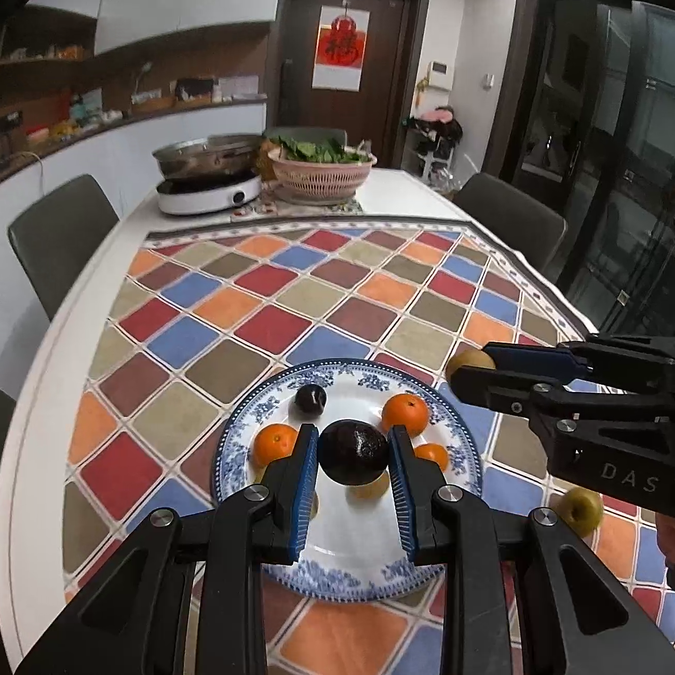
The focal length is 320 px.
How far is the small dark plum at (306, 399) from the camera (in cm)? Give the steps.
True span ≈ 2.8 cm
Opposite edges: (294, 397), (326, 403)
Span in pixels = √((326 - 294)² + (403 - 397)²) = 33 px
Distance from the camera = focal length × true span / span in pixels = 320 × 2.8 / 33 = 27.2 cm
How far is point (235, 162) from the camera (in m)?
0.524
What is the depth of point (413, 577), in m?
0.180
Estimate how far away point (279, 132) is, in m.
1.028
